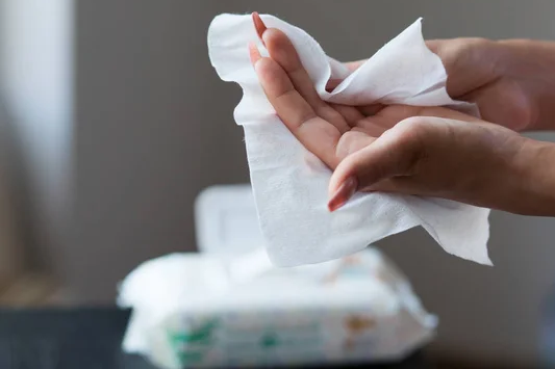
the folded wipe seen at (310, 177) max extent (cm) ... 18
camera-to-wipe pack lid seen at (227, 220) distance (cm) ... 99
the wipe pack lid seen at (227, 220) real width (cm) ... 6
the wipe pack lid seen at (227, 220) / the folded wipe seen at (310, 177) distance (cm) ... 43
